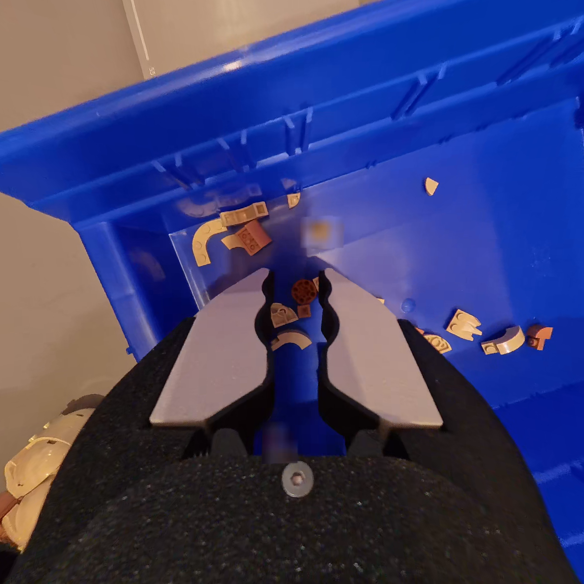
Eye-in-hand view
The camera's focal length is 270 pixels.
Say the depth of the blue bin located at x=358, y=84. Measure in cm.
It's 8.5 centimetres away.
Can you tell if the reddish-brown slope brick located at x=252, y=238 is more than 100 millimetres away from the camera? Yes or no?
yes
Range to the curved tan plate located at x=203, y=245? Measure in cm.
Its depth is about 16.6 centimetres.
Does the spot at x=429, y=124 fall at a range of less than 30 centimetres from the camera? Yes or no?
yes
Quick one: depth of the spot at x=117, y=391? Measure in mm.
Depth: 70 millimetres.
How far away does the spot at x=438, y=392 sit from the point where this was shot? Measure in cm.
About 6.9 centimetres.
